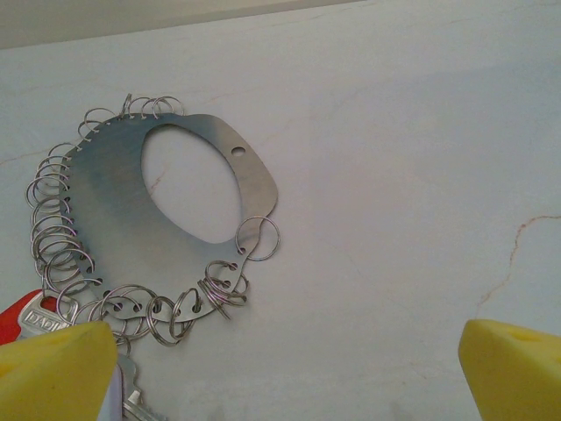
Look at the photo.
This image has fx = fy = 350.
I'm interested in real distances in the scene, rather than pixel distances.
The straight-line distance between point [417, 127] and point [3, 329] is 25.6 centimetres.
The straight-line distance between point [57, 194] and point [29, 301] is 7.4 centimetres.
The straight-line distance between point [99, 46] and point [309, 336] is 34.6 centimetres.
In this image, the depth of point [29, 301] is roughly 16.9 centimetres.
